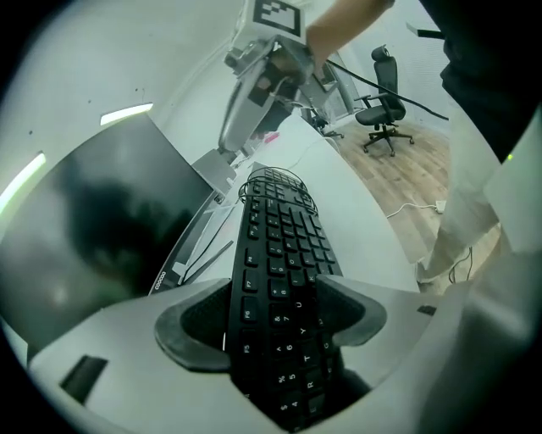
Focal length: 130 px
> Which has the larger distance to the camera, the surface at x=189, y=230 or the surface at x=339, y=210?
the surface at x=189, y=230
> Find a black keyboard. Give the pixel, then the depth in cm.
x=284, y=246, 10.8 cm
